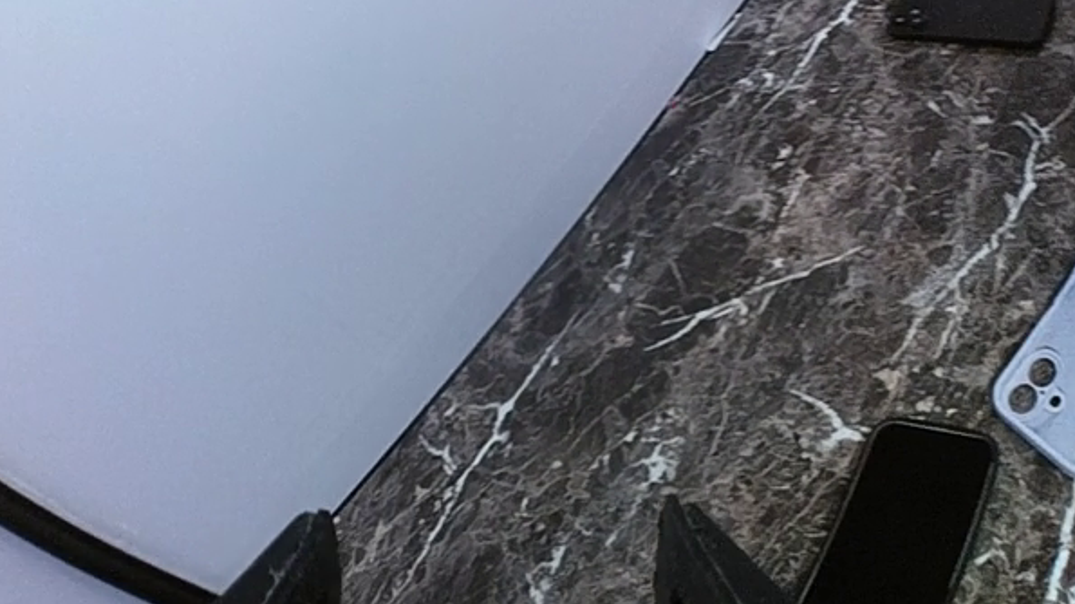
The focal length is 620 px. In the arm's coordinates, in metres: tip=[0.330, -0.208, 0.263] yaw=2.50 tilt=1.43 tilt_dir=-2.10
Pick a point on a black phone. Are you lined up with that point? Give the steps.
Black phone: pixel (882, 581)
Where the gripper would land if it went straight down: below the picture
Offset right in the picture ~ 0.033 m
Offset up in the picture ~ 0.031 m
Picture right, in the arm's axes = (cos(yaw), sin(yaw)) = (cos(2.50), sin(2.50)) = (-0.801, 0.598)
Picture up, in the arm's axes = (-sin(yaw), cos(yaw)) = (-0.598, -0.801)
Move = offset right * picture right + offset up * picture up = 0.033 * (-0.801, 0.598) + 0.031 * (-0.598, -0.801) = (-0.045, -0.005) m
Target = tip + move = (0.330, -0.208) + (-0.045, -0.005) = (0.285, -0.213) m
Distance to move = sqrt((-0.045)**2 + (-0.005)**2) = 0.045 m
Lined up (within 0.02 m)? 0.045 >= 0.02, so no
